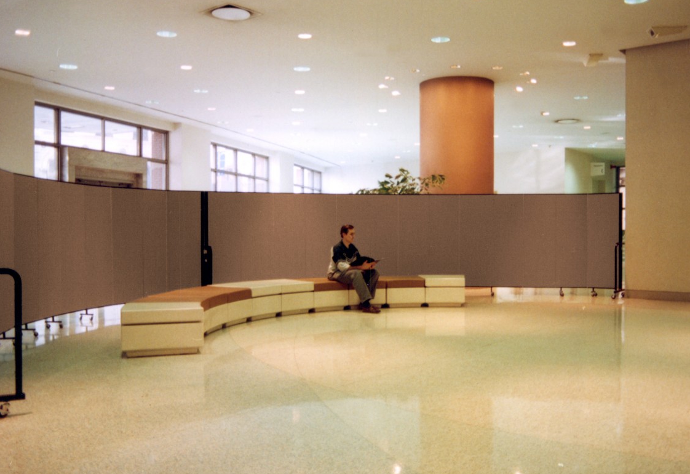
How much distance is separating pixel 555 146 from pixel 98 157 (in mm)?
19667

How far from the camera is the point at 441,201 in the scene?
43.0 ft

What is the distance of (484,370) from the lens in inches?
251

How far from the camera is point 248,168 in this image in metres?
27.5

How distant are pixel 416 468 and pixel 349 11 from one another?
26.6 ft

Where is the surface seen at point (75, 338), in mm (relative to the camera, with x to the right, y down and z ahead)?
(-3388, 1282, 8159)

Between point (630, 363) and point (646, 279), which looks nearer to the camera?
point (630, 363)

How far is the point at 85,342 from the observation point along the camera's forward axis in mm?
7890

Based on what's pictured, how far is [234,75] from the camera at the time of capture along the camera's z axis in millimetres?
14716

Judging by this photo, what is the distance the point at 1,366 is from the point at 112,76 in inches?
377

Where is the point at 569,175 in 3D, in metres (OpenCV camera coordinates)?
(10.14, -2.79, 29.74)

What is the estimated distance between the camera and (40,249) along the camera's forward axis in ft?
27.7

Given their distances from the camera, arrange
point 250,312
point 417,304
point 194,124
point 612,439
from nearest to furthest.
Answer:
point 612,439 < point 250,312 < point 417,304 < point 194,124

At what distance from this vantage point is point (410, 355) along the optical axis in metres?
7.10

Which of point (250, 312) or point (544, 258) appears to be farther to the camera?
point (544, 258)

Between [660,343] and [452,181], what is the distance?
747 centimetres

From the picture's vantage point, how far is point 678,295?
1232 centimetres

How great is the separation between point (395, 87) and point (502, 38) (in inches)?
178

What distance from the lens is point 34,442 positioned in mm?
4244

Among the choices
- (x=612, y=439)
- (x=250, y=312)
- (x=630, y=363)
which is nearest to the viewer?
(x=612, y=439)

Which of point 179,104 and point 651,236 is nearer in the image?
point 651,236

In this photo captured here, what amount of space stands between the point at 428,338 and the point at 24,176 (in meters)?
5.43

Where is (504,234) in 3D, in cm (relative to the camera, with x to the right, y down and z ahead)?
(321, -5, 1323)
